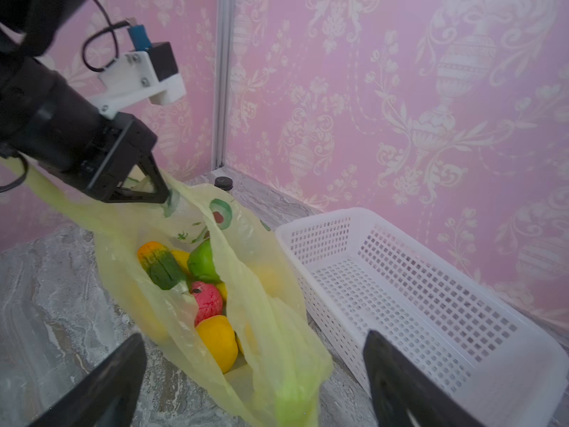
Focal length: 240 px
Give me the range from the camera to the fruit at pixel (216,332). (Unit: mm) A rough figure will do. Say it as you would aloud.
three hundred fourteen millimetres
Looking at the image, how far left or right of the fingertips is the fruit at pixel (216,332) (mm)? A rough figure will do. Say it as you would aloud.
forty-five millimetres left
